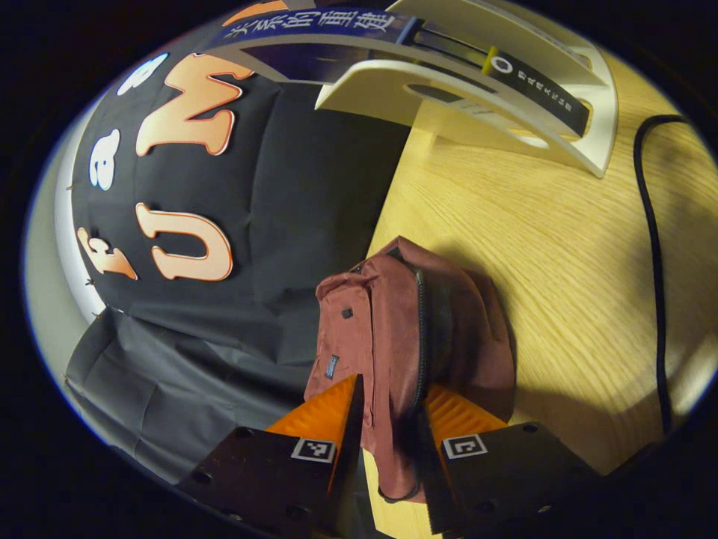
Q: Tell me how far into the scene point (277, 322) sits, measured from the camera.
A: 84.1cm.
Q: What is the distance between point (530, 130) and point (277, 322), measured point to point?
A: 91.1cm.
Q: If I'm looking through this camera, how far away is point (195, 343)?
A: 76.6cm.
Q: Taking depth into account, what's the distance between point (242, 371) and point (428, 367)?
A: 87.3cm.
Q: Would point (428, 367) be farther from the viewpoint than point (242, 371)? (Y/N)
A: N.
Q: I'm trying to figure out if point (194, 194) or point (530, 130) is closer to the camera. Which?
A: Point (530, 130).
